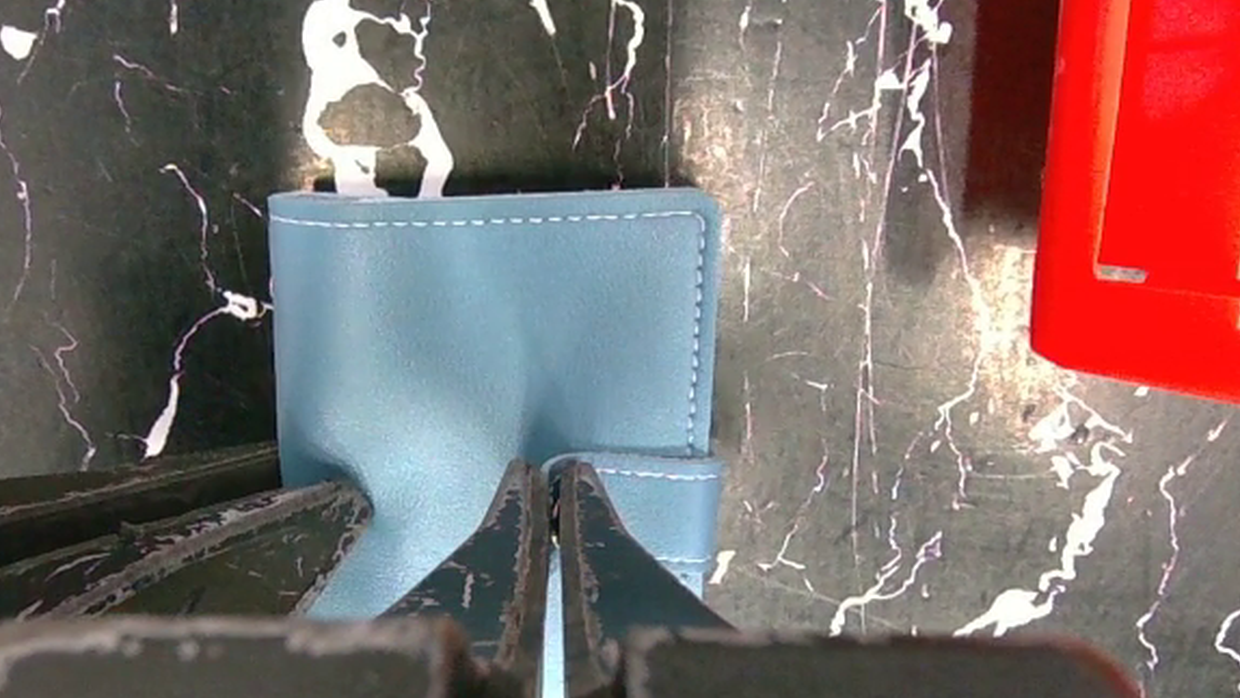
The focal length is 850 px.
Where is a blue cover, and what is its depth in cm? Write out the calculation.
Location: (459, 336)
Edges: (280, 405), (710, 402)
Size in the image = √((710 - 280)² + (405 - 402)²) = 430 px
Actual size ≈ 7.7 cm
Depth = focal length · actual size / size in the image = 850 · 7.7 / 430 = 15.2 cm
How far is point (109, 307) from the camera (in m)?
0.161
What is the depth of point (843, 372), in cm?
16.1
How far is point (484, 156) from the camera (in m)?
0.149
